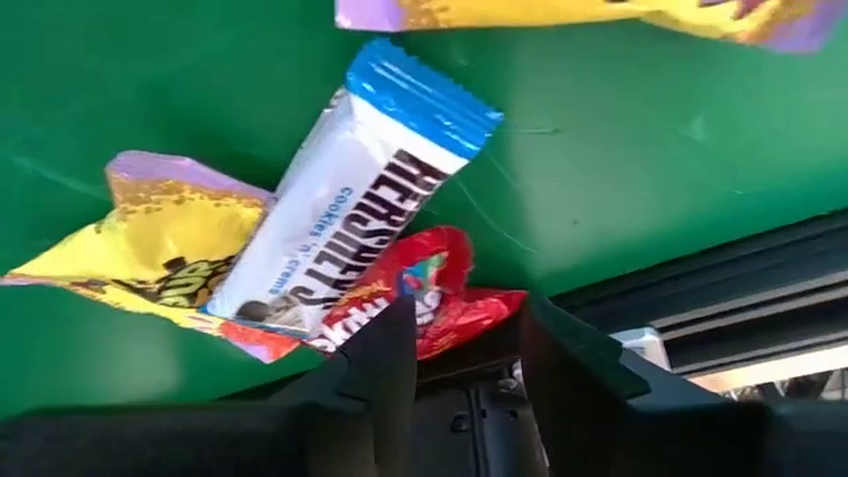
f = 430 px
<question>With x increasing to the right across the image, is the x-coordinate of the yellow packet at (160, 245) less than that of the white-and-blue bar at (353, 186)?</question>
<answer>Yes</answer>
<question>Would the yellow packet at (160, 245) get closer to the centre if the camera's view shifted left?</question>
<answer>Yes</answer>
